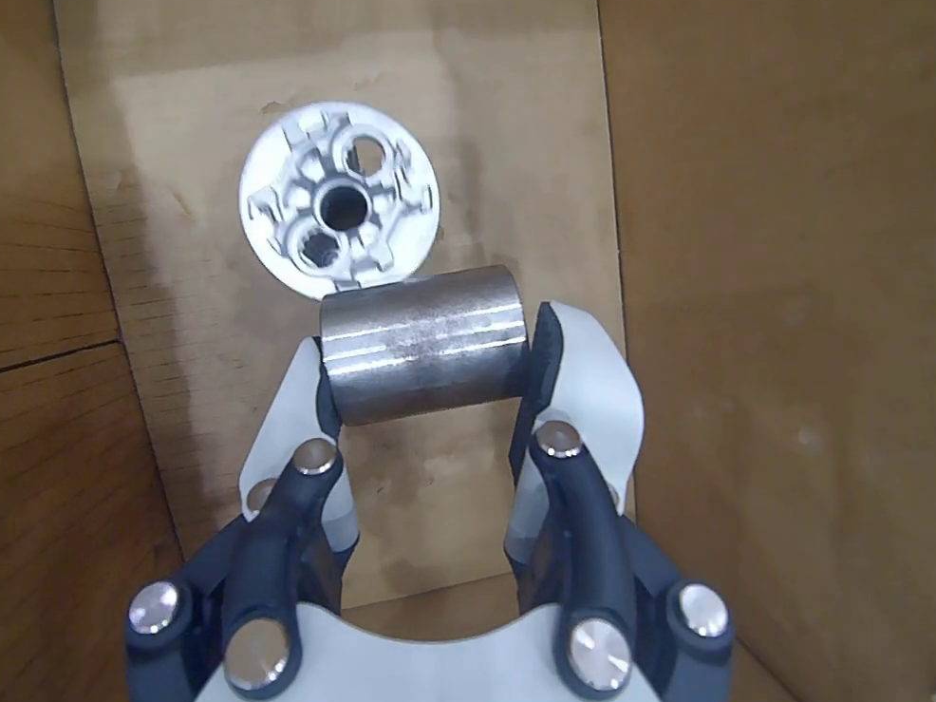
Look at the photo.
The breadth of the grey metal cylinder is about 3.3 cm.
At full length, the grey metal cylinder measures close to 4.9 cm.
